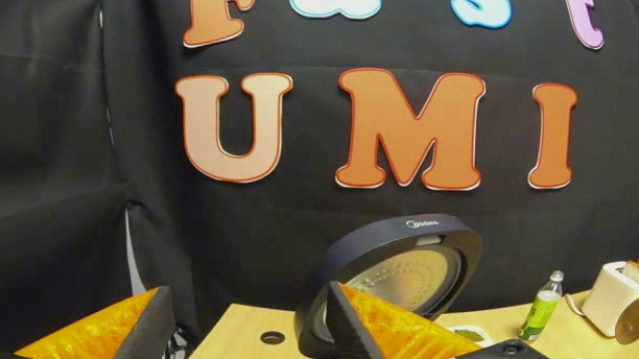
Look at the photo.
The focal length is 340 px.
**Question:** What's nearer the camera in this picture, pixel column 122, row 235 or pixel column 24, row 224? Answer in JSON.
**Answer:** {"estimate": "pixel column 24, row 224"}

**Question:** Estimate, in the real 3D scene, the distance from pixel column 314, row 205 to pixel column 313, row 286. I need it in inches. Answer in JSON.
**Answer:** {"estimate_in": 20.0}

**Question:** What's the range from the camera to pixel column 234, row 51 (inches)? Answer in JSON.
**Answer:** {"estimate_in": 31.0}

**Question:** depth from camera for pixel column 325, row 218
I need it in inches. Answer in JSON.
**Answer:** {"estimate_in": 33.5}

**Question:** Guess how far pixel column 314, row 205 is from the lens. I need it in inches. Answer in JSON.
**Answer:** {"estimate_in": 33.4}

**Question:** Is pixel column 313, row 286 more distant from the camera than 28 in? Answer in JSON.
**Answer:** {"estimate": false}

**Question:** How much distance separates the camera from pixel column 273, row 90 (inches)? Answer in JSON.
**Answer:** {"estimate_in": 31.3}

